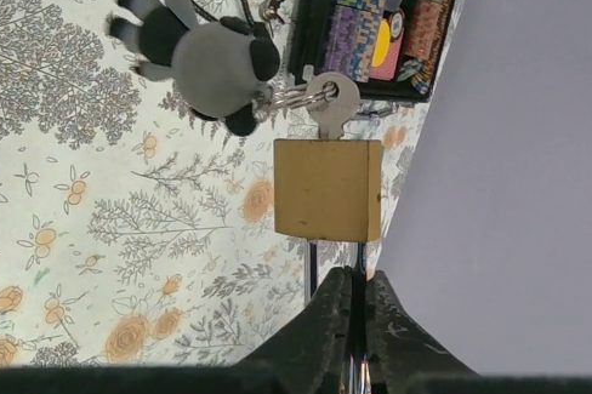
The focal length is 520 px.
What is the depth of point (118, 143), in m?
0.36
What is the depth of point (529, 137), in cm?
80.9
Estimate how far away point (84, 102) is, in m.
0.32
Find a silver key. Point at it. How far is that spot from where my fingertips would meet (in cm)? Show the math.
Where the fingertips would meet: pixel (355, 270), depth ≈ 14.9 cm
Silver key: pixel (333, 113), depth ≈ 13.2 cm
Ahead = object depth − fingertip depth = 13.2 − 14.9 = -1.7 cm
Right of the fingertips ≈ -0.5 cm
Down from the fingertips ≈ -4.2 cm
Total distance = √(ahead² + right² + down²) = √((-1.7)² + (-0.5)² + (-4.2)²) = 4.6 cm
